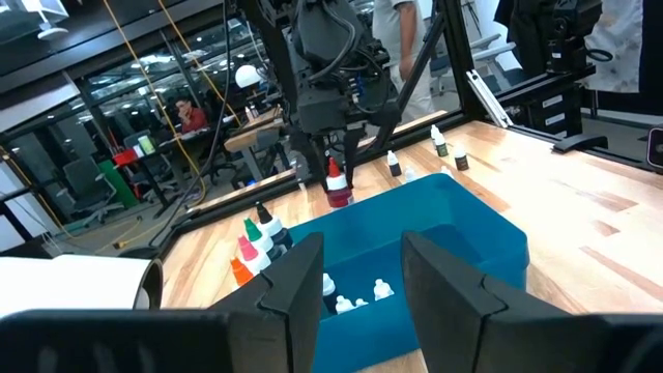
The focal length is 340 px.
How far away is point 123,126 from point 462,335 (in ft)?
13.930

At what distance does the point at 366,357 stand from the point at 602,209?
290 millimetres

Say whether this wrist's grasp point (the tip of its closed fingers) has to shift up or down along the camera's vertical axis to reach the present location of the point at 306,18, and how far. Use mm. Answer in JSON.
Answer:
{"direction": "up", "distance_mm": 185}

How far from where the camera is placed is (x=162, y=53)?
342.8 cm

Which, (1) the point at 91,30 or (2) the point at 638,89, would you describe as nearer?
(2) the point at 638,89

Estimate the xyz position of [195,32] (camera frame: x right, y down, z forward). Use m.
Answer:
(-1.425, -1.613, 3.415)

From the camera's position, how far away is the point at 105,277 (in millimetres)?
331

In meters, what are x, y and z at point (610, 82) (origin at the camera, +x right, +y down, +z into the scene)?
(1.833, -0.712, 2.198)

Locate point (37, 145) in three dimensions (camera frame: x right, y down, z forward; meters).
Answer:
(-3.113, -0.465, 3.483)

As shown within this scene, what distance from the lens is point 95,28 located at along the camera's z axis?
10.855 feet

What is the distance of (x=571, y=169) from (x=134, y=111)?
4047 mm

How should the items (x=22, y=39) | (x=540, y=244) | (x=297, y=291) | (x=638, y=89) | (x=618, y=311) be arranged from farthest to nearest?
(x=22, y=39) > (x=638, y=89) > (x=540, y=244) > (x=618, y=311) > (x=297, y=291)

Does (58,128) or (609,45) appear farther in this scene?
(58,128)

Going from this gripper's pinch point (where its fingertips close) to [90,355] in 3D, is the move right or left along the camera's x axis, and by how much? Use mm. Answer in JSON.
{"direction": "left", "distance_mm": 37}

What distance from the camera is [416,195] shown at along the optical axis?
421 mm

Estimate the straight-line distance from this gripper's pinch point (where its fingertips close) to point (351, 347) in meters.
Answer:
0.192

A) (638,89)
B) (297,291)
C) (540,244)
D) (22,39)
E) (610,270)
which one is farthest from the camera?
(22,39)

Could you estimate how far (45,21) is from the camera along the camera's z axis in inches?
125.71

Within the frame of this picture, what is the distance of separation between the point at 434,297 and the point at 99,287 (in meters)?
0.358

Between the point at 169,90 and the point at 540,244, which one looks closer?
the point at 540,244

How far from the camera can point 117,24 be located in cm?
325.5

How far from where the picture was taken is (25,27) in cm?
320.6

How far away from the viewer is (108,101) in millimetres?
3505

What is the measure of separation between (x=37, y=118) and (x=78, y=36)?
0.955 m

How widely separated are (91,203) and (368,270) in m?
4.146

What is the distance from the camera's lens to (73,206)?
3.559 metres

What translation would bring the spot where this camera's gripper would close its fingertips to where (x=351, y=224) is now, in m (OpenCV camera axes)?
(0.012, 0.025, 0.317)
